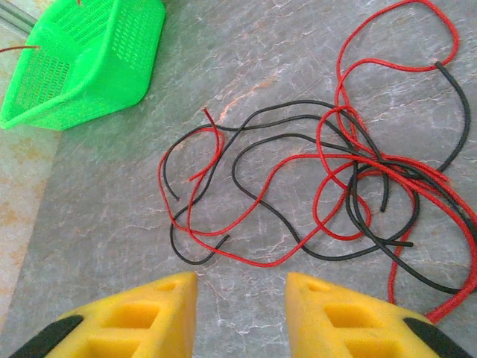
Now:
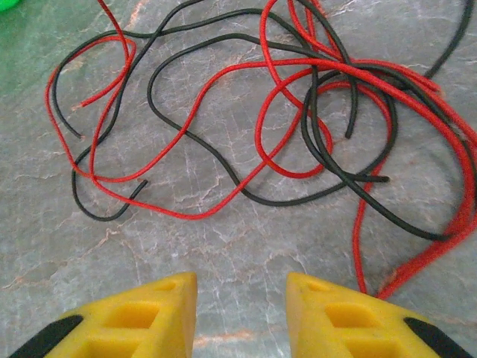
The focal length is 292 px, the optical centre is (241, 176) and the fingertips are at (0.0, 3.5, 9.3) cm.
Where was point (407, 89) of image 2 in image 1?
[424, 179]
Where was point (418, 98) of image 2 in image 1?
[433, 186]
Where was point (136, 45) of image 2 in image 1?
[224, 135]
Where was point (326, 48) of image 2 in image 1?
[364, 146]
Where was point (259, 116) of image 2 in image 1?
[316, 193]
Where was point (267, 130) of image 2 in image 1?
[321, 203]
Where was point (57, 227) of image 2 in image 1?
[155, 267]
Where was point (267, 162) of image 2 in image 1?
[321, 227]
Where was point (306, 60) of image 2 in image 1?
[348, 156]
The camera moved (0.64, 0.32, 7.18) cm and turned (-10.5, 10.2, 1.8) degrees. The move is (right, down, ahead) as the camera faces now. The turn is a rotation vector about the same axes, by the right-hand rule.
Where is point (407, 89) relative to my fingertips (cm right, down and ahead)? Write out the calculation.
Same point in image 1: (424, 179)
Lens distortion: small
Without the rotation = (424, 179) rotated by (10.5, -10.2, -1.8) degrees = (360, 122)
Shift in x = 360 - 407 = -47 px
Pixels from centre = 360 - 241 = 119 px
Depth = (focal length · move right - pixels from centre · move ahead) / shift = (292 · 0.64 - 119 · 7.18) / (-47) = (186.88 - 854.42) / (-47) = -667.54 / (-47) = 14.2 cm
Right of the camera = (x - centre x) · depth / focal length = (407 - 241) · 14.2 / 292 = 8.1 cm
Down from the camera = (y - centre y) · depth / focal length = (89 - 176) · 14.2 / 292 = -4.2 cm
Offset = (right, down, depth) - fingertips = (8.1, -4.2, 14.2) - (0.0, 3.5, 9.3) = (8.1, -7.7, 4.9) cm
If I closed now, would that point be between the fingertips? no
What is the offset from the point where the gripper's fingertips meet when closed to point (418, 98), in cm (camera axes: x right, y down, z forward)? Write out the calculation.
Same point in image 1: (433, 186)
Lens distortion: small
Without the rotation = (433, 186) rotated by (10.5, -10.2, -1.8) degrees = (367, 129)
Shift in x = 367 - 418 = -51 px
Pixels from centre = 367 - 241 = 126 px
Depth = (focal length · move right - pixels from centre · move ahead) / shift = (292 · 0.64 - 126 · 7.18) / (-51) = (186.88 - 904.68) / (-51) = -717.8 / (-51) = 14.1 cm
Right of the camera = (x - centre x) · depth / focal length = (418 - 241) · 14.1 / 292 = 8.5 cm
Down from the camera = (y - centre y) · depth / focal length = (98 - 176) · 14.1 / 292 = -3.8 cm
Offset = (right, down, depth) - fingertips = (8.5, -3.8, 14.1) - (0.0, 3.5, 9.3) = (8.5, -7.3, 4.8) cm
If I closed now, would that point be between the fingertips? no
